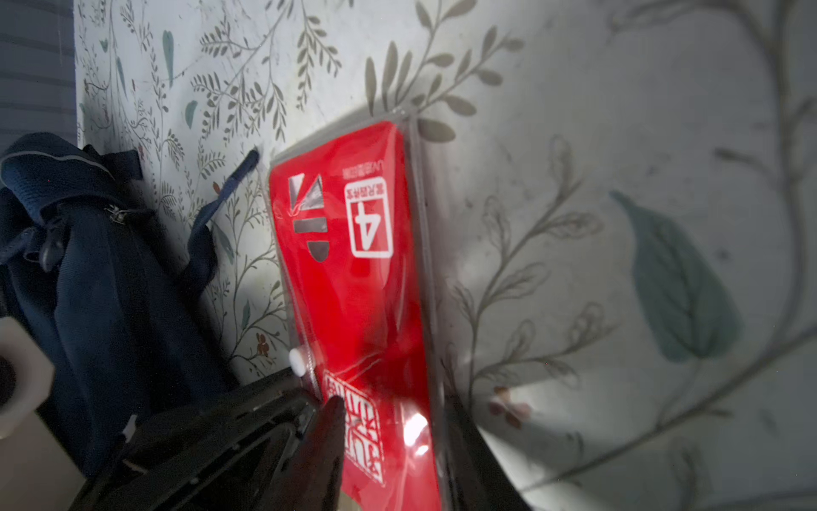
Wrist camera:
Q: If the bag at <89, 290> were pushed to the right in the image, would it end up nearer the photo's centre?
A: Yes
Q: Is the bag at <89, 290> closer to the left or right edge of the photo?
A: Left
